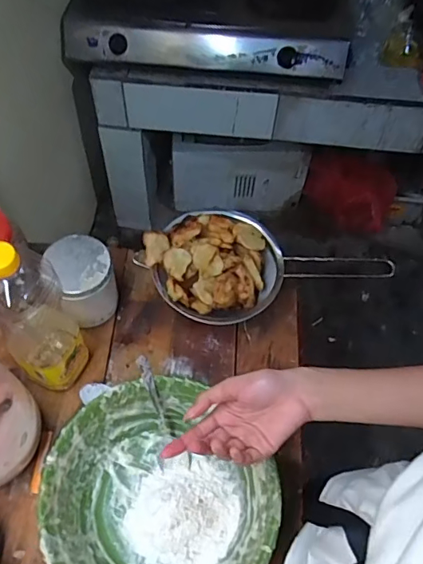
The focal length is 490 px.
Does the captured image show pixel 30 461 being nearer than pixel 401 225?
Yes

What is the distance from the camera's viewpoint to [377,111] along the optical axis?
4.207 feet

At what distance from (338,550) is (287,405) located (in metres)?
0.124

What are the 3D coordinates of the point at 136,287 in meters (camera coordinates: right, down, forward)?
(-0.112, 0.008, 0.722)

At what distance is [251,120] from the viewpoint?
1320 mm

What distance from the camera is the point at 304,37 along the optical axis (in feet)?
3.959

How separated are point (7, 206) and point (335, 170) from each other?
41.61 inches

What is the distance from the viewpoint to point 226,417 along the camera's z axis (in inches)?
18.65

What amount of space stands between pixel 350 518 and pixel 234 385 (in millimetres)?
148

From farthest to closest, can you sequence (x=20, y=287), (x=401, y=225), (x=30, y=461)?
(x=401, y=225) > (x=30, y=461) > (x=20, y=287)

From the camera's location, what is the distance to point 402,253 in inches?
71.16

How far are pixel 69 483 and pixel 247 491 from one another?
200mm

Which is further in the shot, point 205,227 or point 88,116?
point 88,116

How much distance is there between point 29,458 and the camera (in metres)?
0.565

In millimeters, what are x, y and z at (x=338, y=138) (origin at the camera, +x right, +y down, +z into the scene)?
(350, -396, 1361)

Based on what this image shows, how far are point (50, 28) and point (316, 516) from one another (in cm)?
119.8

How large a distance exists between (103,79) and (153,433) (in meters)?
0.972

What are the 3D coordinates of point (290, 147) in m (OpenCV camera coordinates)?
(0.251, -0.428, 1.568)

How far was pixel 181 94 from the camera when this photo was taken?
50.12 inches

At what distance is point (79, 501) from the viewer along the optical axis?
537 millimetres

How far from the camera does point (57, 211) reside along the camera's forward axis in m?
1.533

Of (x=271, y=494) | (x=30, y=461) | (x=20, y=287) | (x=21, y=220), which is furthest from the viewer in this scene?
(x=21, y=220)

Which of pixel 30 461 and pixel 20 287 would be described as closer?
pixel 20 287
